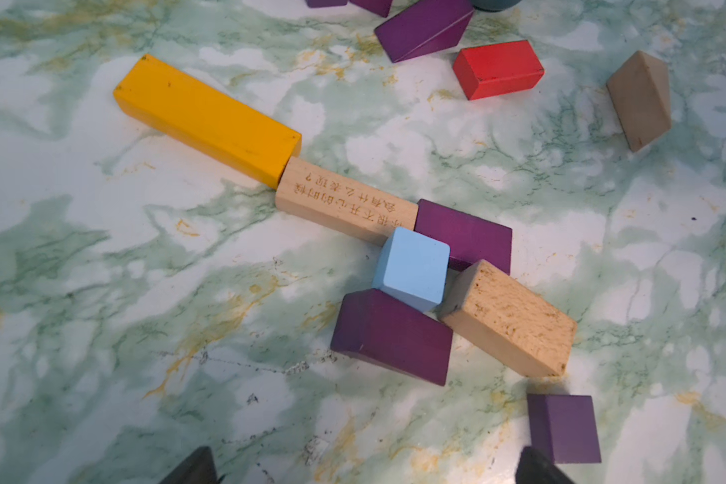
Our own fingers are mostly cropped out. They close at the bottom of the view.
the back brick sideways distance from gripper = 6 centimetres right
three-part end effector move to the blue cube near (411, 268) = 3 centimetres right, 2 centimetres up, 8 centimetres forward
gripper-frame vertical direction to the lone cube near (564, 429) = down
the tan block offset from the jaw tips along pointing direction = 8 centimetres
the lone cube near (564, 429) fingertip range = 13 centimetres
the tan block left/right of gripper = right
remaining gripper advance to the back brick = 12 centimetres
